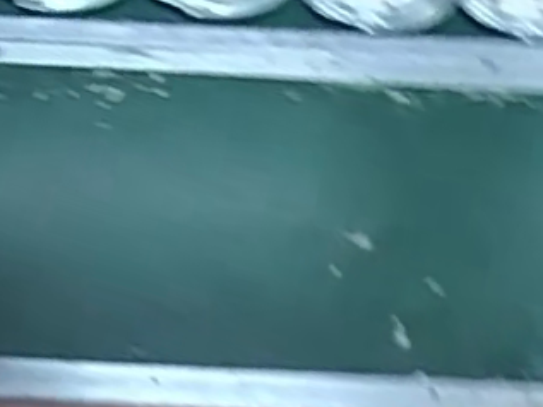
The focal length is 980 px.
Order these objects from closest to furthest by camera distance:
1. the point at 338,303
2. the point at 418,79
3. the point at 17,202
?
the point at 338,303 → the point at 17,202 → the point at 418,79

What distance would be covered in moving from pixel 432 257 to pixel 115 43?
25.2 cm

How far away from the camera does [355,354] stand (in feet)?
1.59

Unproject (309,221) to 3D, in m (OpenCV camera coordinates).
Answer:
(0.021, 0.010, 0.546)

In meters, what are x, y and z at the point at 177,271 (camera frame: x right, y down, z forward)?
(-0.051, 0.036, 0.530)

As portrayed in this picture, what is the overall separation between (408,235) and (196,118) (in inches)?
6.09

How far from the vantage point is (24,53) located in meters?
0.63

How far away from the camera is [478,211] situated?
1.810 feet

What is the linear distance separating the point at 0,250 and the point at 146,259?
80 millimetres

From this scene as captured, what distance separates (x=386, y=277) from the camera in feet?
1.70

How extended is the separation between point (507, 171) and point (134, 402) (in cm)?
25.7

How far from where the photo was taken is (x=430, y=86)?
61.6 cm

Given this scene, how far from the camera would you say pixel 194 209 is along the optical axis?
0.56 metres

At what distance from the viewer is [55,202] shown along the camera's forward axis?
56.3 centimetres

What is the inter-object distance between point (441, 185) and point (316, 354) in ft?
0.46

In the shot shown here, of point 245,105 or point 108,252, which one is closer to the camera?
point 108,252

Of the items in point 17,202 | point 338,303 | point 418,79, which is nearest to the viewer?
point 338,303

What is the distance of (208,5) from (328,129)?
0.448ft

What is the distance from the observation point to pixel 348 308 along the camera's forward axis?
0.51 meters

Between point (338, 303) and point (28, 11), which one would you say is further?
point (28, 11)

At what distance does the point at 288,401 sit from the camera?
1.541 feet

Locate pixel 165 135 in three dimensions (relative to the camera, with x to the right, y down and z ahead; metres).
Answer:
(-0.065, -0.041, 0.595)

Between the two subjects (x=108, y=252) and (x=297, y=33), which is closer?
(x=108, y=252)
